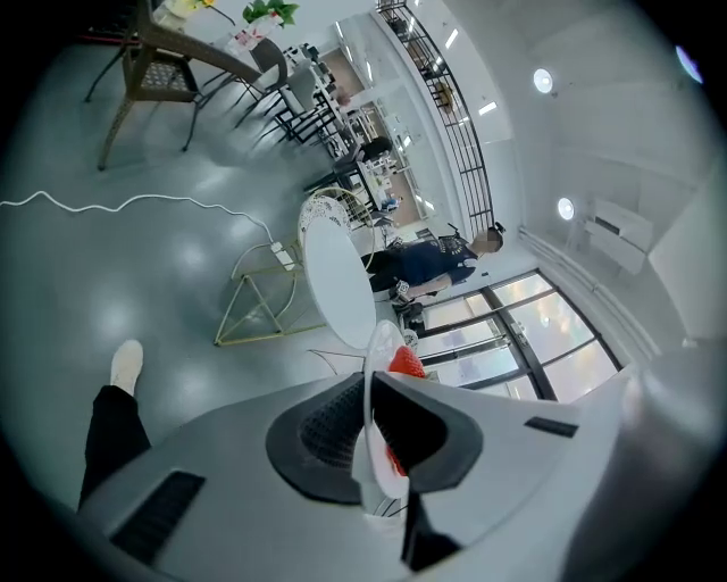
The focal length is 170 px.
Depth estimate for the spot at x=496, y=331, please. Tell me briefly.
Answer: About 131.6 in from the camera.
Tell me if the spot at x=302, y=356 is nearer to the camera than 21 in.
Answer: no
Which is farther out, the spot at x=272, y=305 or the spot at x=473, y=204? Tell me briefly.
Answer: The spot at x=473, y=204, I'd say.
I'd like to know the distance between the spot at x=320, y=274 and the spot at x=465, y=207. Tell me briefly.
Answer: About 211.9 in apart.
